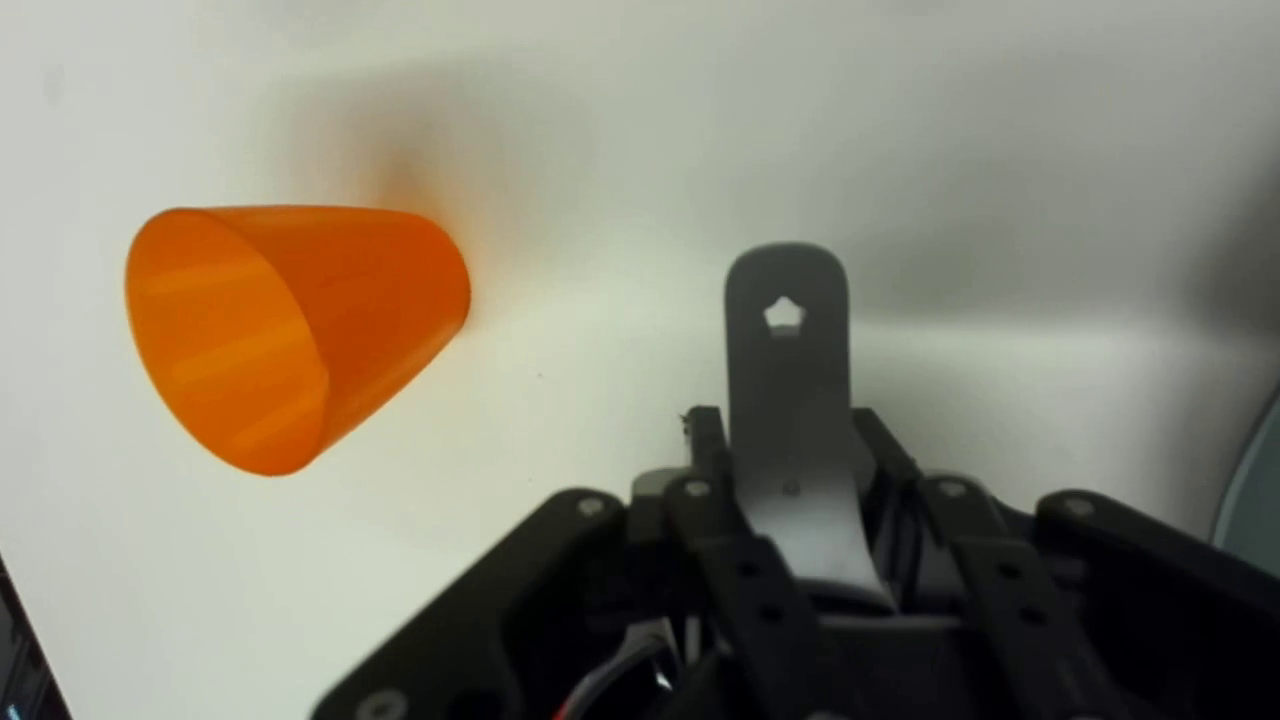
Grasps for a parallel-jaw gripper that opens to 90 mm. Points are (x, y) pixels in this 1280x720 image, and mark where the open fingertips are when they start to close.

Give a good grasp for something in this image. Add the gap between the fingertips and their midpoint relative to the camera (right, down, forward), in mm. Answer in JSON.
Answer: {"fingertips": [[241, 178], [368, 449]], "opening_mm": 90, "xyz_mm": [-104, -13, 227]}

